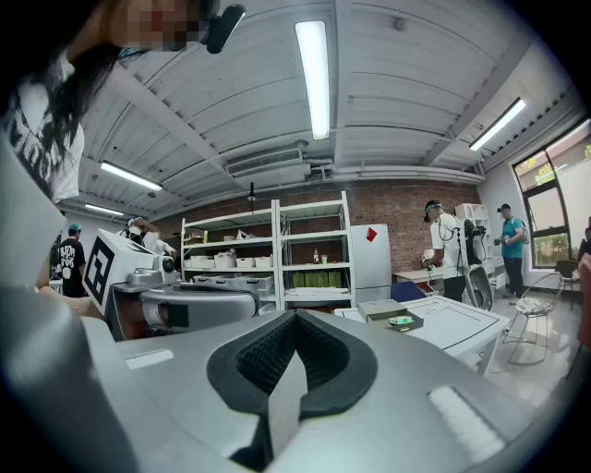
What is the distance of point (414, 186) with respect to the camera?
2220 mm

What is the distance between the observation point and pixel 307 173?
89.03 inches

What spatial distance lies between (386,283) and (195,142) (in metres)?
3.29

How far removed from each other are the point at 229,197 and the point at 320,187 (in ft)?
6.45

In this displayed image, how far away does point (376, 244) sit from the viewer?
172.4cm

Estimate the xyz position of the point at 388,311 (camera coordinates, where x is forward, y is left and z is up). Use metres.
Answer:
(0.616, -0.487, -0.368)

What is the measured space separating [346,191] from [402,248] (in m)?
1.47

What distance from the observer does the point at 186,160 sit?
186.9cm

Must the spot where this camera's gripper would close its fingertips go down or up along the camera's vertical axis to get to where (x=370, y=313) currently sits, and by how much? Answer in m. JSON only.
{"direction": "down", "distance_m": 0.319}

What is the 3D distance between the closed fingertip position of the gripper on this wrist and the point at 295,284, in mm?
2075

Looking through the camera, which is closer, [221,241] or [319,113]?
[319,113]

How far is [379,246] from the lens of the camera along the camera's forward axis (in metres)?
1.72

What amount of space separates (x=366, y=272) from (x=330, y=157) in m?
2.05

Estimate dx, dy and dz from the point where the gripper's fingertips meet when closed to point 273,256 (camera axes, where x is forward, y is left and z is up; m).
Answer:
(1.811, 0.303, -0.145)

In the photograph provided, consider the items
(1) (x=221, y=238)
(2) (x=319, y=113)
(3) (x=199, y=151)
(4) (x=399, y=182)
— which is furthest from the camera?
(1) (x=221, y=238)

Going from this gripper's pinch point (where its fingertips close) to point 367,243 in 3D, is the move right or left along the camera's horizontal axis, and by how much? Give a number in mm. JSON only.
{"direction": "right", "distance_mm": 954}

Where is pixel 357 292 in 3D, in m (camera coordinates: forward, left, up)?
(1.730, -0.827, -0.674)

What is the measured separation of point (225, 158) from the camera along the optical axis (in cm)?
208.3

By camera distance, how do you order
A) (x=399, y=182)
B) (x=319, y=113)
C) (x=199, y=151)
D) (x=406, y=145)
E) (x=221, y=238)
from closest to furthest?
1. (x=319, y=113)
2. (x=199, y=151)
3. (x=406, y=145)
4. (x=399, y=182)
5. (x=221, y=238)

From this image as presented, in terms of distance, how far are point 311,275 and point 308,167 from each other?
5.658 ft

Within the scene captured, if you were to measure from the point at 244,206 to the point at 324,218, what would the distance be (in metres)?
1.68

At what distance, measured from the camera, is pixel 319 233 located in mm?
1848

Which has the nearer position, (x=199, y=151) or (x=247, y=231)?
(x=199, y=151)

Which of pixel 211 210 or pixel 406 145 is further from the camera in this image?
pixel 211 210

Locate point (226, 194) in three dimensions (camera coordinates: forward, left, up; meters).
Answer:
(2.807, 1.527, 1.050)

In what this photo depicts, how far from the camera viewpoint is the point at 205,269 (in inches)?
84.36

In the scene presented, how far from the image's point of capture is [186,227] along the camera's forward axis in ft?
8.12
